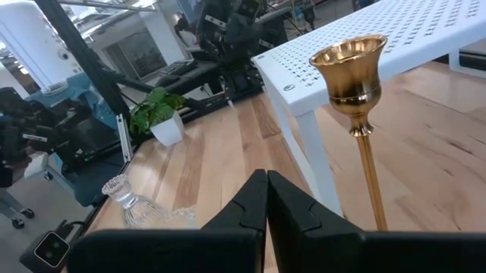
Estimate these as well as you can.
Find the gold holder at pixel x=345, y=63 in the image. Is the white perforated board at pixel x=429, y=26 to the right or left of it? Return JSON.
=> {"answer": "right"}
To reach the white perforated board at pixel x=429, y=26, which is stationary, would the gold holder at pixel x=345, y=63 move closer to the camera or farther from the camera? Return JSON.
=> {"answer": "farther"}
